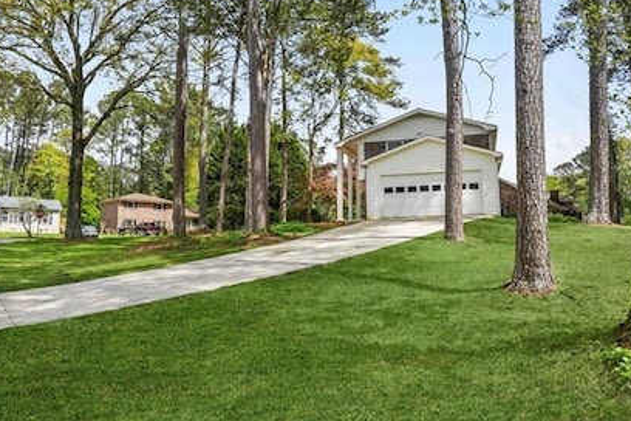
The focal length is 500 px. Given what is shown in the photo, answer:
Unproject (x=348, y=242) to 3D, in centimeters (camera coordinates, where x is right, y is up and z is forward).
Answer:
(83, -77, 1249)

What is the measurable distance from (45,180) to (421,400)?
48.7 m

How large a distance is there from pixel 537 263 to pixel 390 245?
15.4 ft

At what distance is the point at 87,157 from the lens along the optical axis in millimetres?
47057

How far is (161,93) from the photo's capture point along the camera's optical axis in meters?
21.0

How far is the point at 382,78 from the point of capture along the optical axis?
25448 millimetres

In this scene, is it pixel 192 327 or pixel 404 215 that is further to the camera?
pixel 404 215

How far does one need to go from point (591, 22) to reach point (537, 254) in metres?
3.33

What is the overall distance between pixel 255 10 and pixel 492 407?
41.4 feet

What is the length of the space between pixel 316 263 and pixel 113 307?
385cm

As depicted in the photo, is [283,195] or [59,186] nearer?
[283,195]

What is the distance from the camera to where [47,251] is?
1591cm

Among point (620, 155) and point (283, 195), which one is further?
point (620, 155)

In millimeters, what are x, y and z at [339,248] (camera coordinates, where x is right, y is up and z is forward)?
(552, -842, 11470)

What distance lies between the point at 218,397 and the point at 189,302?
3.04 meters

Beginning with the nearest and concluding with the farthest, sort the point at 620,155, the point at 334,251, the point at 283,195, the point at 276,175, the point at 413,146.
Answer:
1. the point at 334,251
2. the point at 413,146
3. the point at 283,195
4. the point at 276,175
5. the point at 620,155

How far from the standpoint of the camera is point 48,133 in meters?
47.3

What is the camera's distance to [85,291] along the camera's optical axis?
25.3 ft

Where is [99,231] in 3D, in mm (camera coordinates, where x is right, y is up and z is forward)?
(-17013, -1574, 40283)

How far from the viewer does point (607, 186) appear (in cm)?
1375

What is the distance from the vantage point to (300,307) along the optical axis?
6176 mm

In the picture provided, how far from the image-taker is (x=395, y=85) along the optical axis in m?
25.9

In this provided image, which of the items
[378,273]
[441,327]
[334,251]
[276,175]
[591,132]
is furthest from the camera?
[276,175]
